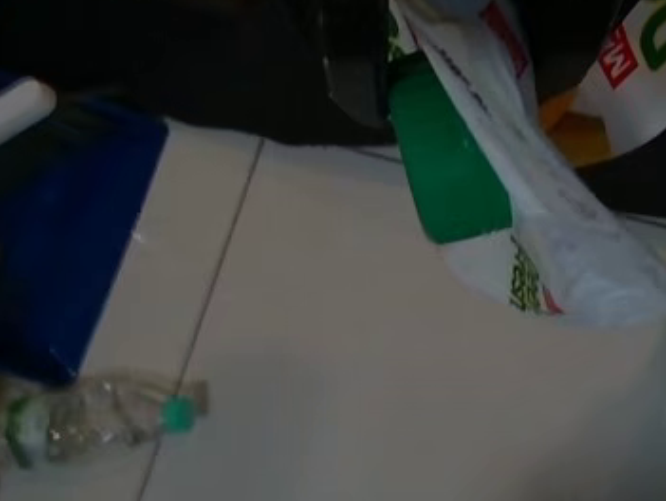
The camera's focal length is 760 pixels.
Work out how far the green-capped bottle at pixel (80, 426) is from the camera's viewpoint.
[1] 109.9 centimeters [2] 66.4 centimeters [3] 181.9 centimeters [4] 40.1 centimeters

2

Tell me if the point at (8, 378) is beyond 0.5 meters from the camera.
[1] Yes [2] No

1

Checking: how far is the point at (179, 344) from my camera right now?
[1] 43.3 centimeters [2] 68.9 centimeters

2

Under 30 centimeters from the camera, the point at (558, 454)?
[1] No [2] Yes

1

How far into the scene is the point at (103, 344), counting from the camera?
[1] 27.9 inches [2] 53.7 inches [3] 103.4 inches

1

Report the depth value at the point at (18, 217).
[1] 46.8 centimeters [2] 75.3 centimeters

2

